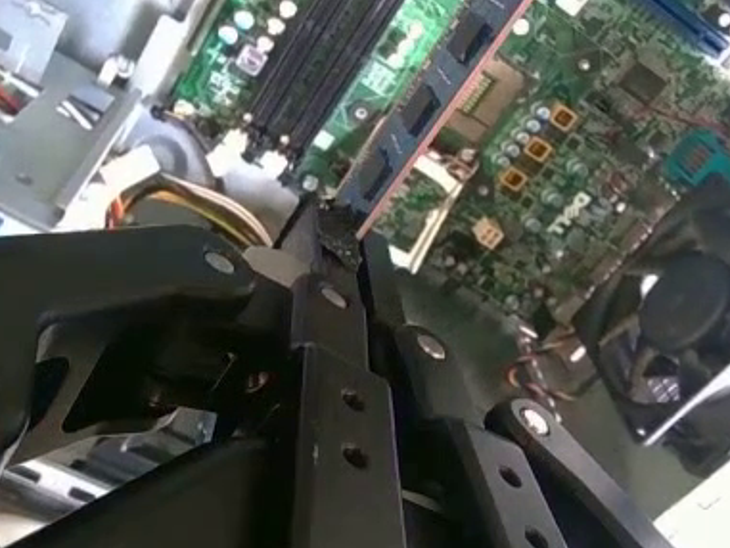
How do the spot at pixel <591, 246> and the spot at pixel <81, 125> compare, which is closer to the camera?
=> spot at pixel <81, 125>
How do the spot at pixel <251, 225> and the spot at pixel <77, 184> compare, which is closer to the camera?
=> spot at pixel <77, 184>
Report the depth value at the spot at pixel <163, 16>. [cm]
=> 34.2
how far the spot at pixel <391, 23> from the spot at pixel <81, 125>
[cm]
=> 14.5
